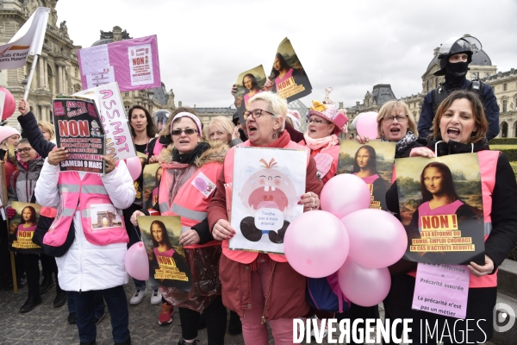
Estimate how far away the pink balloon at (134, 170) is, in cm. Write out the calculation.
Opposite edges: (128, 158), (136, 179)
Physical span ≈ 29.7 cm
Span in the image = √((136 - 128)² + (179 - 158)²) = 22 px
Focal length ≈ 330 px
Depth = focal length × physical span / span in the image = 330 × 29.7 / 22 = 445.5 cm
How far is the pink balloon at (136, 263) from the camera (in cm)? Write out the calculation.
Opposite edges: (140, 241), (140, 280)
Physical span ≈ 38.5 cm
Span in the image = 280 - 241 = 39 px
Depth = focal length × physical span / span in the image = 330 × 38.5 / 39 = 325.8 cm
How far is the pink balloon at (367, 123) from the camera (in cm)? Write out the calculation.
Opposite edges: (370, 111), (370, 139)
Physical span ≈ 34.1 cm
Span in the image = 139 - 111 = 28 px
Depth = focal length × physical span / span in the image = 330 × 34.1 / 28 = 401.9 cm
